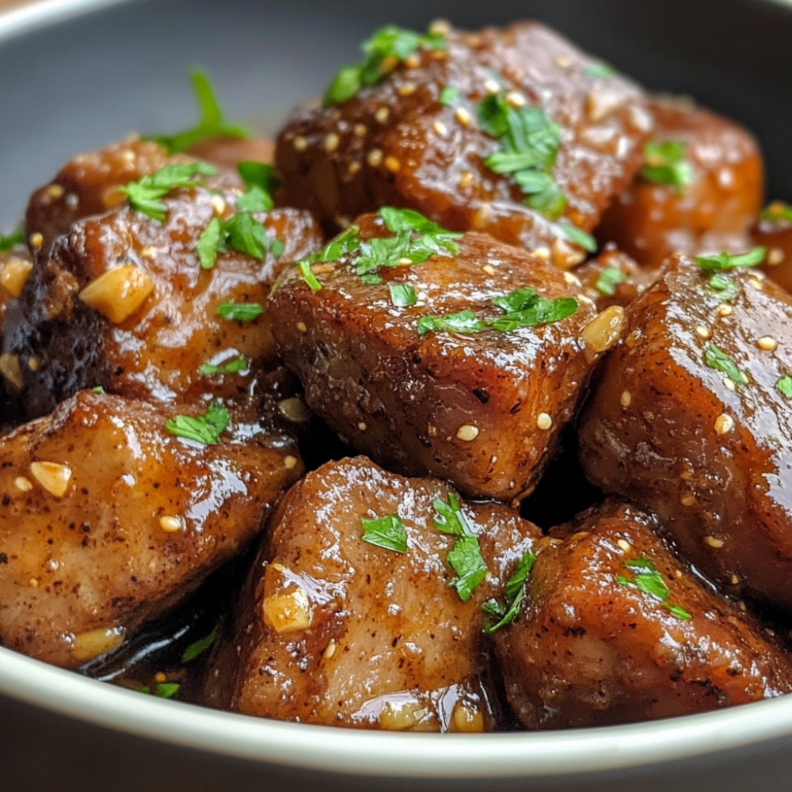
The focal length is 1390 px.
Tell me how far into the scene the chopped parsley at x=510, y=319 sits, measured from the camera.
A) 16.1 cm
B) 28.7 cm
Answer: A
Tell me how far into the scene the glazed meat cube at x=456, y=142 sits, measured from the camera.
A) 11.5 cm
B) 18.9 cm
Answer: B
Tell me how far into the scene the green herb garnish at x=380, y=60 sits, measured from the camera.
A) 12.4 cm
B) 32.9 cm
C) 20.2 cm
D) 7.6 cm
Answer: C
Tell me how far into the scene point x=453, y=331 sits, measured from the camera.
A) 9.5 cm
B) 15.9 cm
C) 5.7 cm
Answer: B
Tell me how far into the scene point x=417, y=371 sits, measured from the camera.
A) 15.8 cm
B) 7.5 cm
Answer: A
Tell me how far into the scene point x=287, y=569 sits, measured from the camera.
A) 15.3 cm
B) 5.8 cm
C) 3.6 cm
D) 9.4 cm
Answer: A
